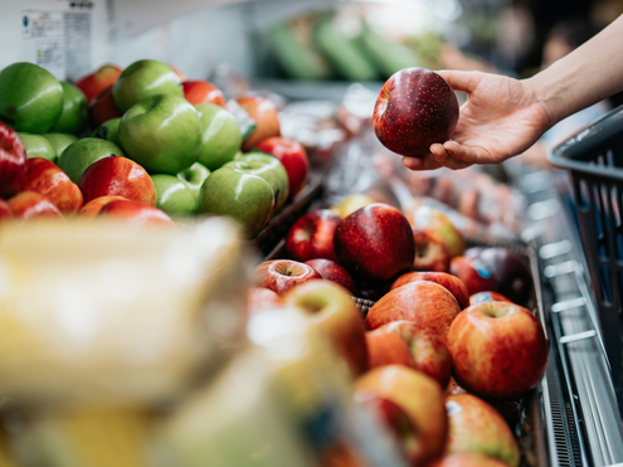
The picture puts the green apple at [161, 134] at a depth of 675 millimetres.
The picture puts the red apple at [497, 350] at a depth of 515 millimetres.
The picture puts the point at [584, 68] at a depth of 667 millimetres.
